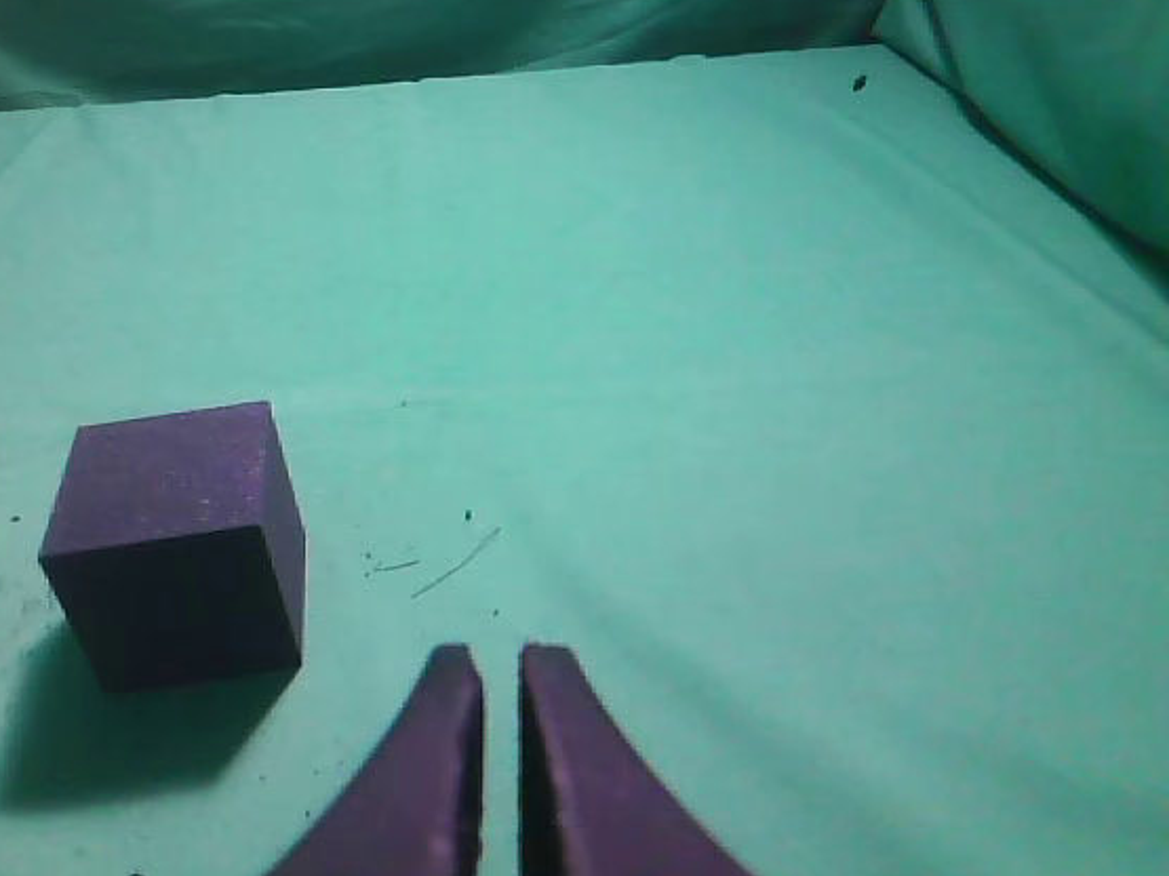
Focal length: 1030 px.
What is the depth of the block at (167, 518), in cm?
28.8
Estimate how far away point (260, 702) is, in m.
0.283
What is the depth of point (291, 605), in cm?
29.2
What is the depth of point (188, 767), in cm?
26.9
